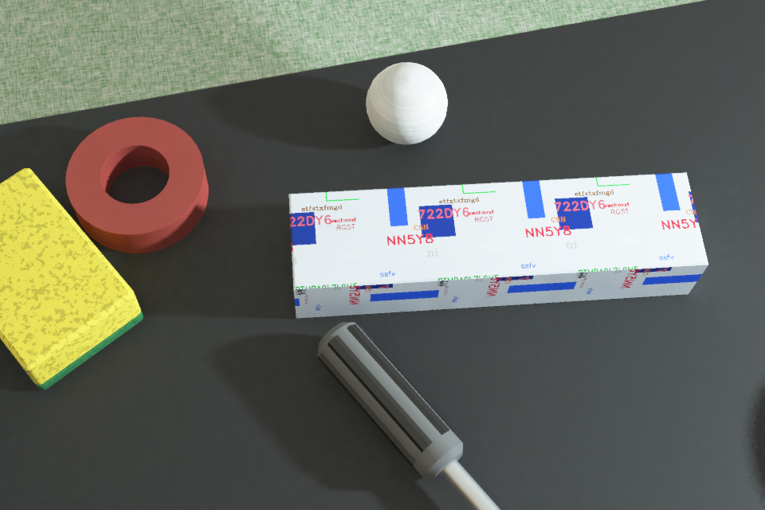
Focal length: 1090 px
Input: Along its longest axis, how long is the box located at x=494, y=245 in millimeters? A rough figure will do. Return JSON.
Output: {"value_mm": 184}
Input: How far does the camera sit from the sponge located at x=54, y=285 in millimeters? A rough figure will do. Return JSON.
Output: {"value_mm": 474}
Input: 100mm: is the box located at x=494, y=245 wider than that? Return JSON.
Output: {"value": false}
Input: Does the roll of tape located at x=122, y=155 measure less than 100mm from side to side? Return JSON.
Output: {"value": true}
